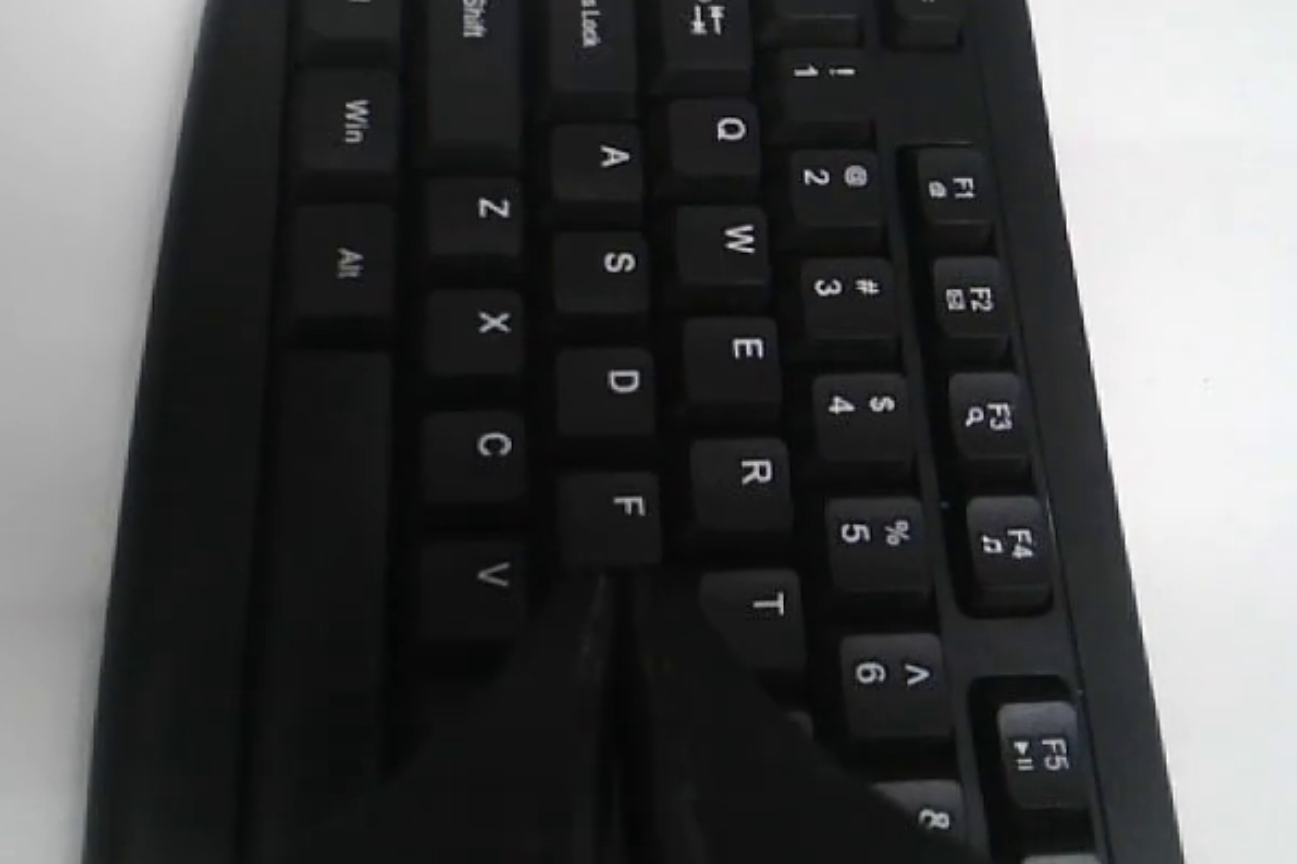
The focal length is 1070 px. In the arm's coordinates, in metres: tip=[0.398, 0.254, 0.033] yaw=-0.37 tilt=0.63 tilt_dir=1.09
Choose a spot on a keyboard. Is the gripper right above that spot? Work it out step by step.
Keyboard: pixel (590, 251)
Spot straight below the gripper: (599, 700)
Error right in the image ~ -0.002 m
Error up in the image ~ 0.066 m
Image right, in the arm's axes = (cos(yaw), sin(yaw)) = (cos(-0.37), sin(-0.37)) = (0.932, -0.362)
Image up, in the arm's axes = (-sin(yaw), cos(yaw)) = (0.362, 0.932)
Move = error right * image right + error up * image up = -0.002 * (0.932, -0.362) + 0.066 * (0.362, 0.932) = (0.022, 0.062) m
New position = tip + move = (0.398, 0.254) + (0.022, 0.062) = (0.420, 0.316) m
Length of the move = sqrt(0.022**2 + 0.062**2) = 0.066 m
Lined up (within 0.02 m)? 0.066 >= 0.02, so no
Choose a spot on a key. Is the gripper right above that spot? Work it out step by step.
Key: pixel (473, 22)
Spot straight below the gripper: (599, 700)
Error right in the image ~ -0.022 m
Error up in the image ~ 0.105 m
Image right, in the arm's axes = (cos(yaw), sin(yaw)) = (cos(-0.37), sin(-0.37)) = (0.932, -0.362)
Image up, in the arm's axes = (-sin(yaw), cos(yaw)) = (0.362, 0.932)
Move = error right * image right + error up * image up = -0.022 * (0.932, -0.362) + 0.105 * (0.362, 0.932) = (0.018, 0.106) m
New position = tip + move = (0.398, 0.254) + (0.018, 0.106) = (0.416, 0.360) m
Length of the move = sqrt(0.018**2 + 0.106**2) = 0.108 m
Lined up (within 0.02 m)? 0.108 >= 0.02, so no
